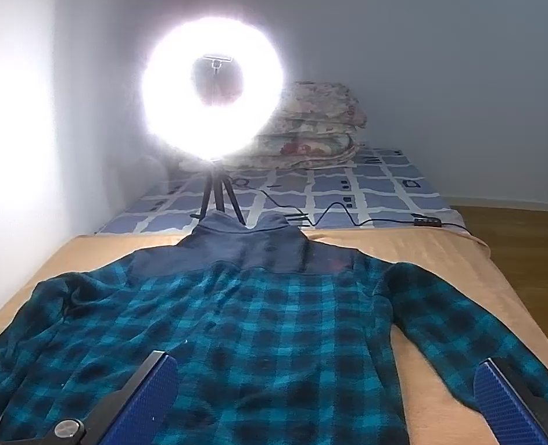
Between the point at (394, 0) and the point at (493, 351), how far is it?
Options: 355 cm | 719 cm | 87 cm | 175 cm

175 cm

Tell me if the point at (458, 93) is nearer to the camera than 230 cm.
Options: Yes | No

Yes

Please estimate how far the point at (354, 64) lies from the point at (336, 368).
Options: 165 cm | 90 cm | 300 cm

165 cm

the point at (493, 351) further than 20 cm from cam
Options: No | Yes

Yes

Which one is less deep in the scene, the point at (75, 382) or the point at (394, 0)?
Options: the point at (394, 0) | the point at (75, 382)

the point at (75, 382)

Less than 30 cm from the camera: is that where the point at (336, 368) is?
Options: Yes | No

No

